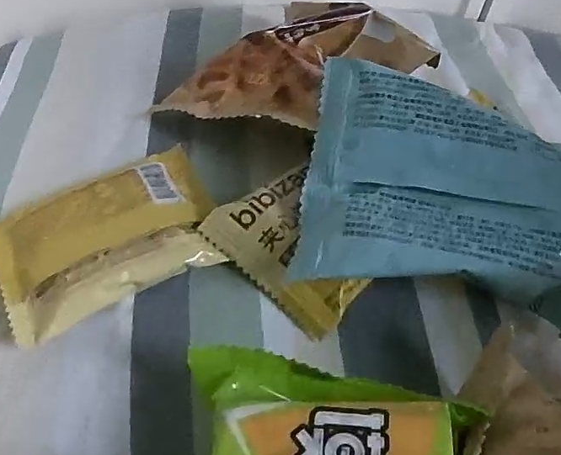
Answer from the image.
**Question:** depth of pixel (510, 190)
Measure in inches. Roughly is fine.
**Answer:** 6 inches

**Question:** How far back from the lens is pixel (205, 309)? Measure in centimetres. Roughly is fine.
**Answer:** 15 centimetres

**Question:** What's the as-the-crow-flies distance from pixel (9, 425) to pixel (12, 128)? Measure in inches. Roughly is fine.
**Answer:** 5 inches

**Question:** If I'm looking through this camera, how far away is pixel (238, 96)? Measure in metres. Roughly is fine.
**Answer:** 0.19 metres

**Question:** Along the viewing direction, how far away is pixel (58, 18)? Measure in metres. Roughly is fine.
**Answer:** 0.26 metres

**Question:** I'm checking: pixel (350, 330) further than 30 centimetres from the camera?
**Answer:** No

